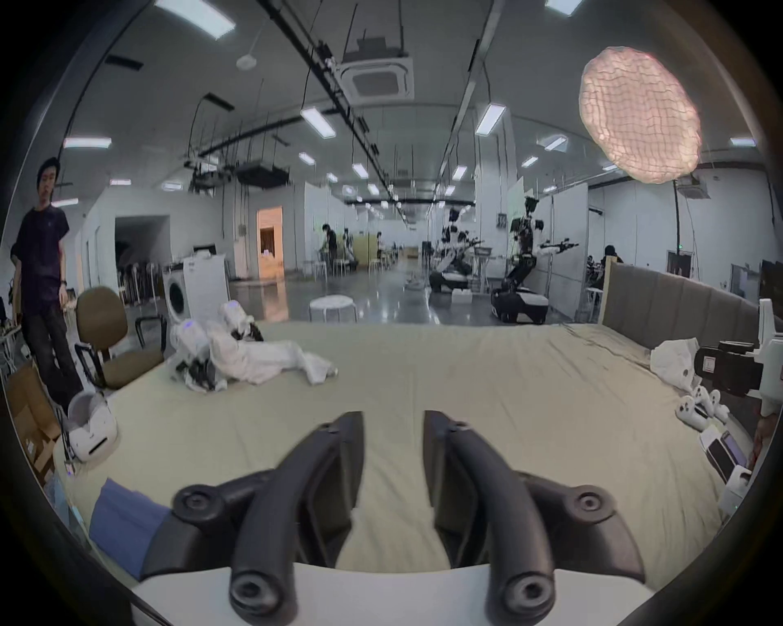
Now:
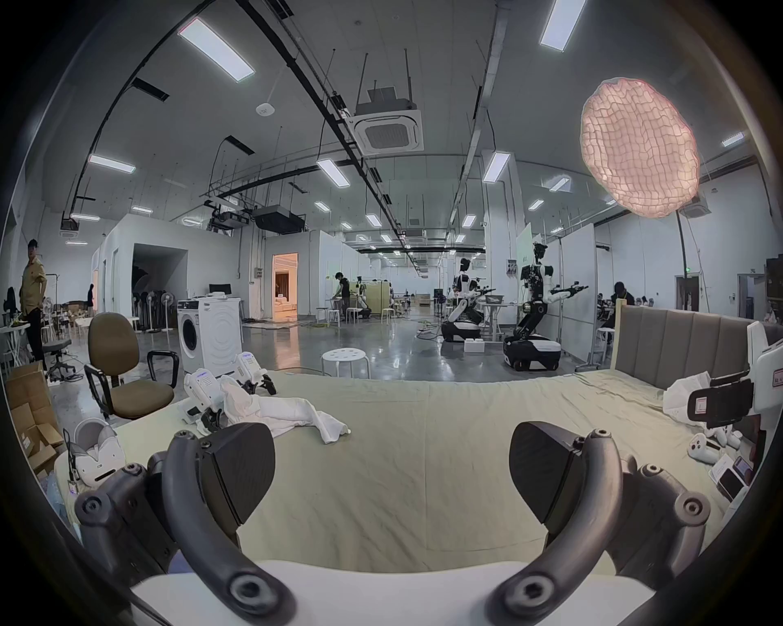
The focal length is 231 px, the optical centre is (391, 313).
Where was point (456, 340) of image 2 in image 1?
[444, 291]
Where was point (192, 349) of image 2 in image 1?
[180, 312]
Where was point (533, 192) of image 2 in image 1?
[527, 149]
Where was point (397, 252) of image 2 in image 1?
[384, 203]
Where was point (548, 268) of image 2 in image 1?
[539, 222]
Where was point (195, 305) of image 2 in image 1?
[179, 266]
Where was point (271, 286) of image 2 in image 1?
[256, 243]
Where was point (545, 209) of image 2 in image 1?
[538, 166]
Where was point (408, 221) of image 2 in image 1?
[396, 172]
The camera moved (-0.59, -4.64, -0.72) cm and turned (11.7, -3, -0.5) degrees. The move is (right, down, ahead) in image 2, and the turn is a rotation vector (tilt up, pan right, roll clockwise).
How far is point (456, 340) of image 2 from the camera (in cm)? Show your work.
Same point in image 1: (444, 291)
Lens distortion: small
Without the rotation = (444, 291) rotated by (-11.7, 3, 0.5) degrees = (457, 339)
Parallax in x = 457 - 456 = 1 px, too small to triangulate
Depth: about 397.7 cm
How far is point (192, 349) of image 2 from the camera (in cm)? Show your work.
Same point in image 1: (180, 312)
Lens distortion: too large to triangulate
Depth: about 181.8 cm
